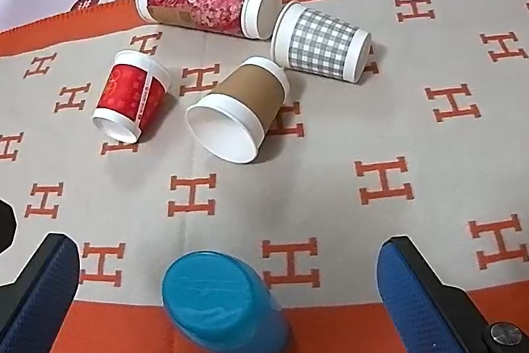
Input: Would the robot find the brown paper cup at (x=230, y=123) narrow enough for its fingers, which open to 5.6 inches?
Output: Yes.
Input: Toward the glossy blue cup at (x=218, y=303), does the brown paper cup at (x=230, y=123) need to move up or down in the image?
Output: down
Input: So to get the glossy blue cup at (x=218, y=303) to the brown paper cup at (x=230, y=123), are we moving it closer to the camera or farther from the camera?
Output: farther
